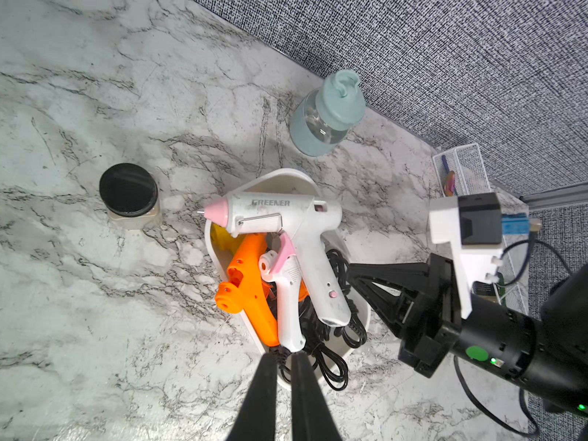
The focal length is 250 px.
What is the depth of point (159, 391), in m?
0.291
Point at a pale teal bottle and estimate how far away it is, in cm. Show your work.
Pixel: (332, 109)
Endpoints: (309, 93), (348, 131)
Size in pixels = √((348 − 309)² + (131 − 93)²) = 54 px
Actual size ≈ 7.3 cm
Distance = focal length × actual size ÷ size in pixels = 250 × 7.3 ÷ 54 = 33.8 cm
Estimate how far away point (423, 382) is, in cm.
45.6
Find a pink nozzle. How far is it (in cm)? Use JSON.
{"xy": [217, 208], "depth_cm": 24.7}
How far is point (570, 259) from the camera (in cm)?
60.0
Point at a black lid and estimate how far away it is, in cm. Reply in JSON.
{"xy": [126, 186], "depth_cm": 20.7}
